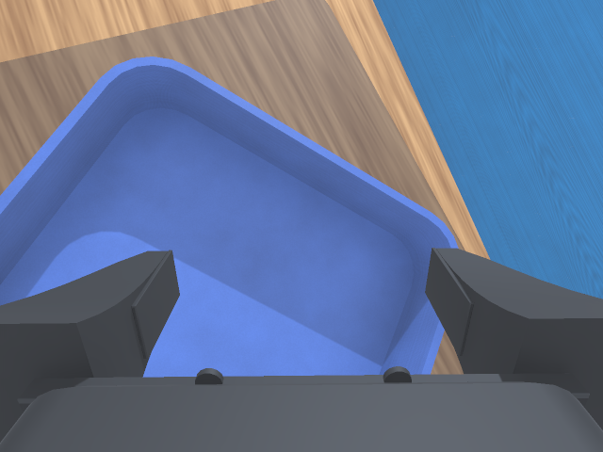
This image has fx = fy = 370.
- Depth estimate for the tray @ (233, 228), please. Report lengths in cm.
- 24.5 centimetres
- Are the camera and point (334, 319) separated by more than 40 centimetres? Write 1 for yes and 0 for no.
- 0
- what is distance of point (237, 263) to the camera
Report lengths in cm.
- 24.1 centimetres
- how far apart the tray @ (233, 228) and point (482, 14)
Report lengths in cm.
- 55.9 centimetres
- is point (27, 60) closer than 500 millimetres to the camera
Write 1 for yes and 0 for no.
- 1
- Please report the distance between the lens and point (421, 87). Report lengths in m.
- 0.727 metres
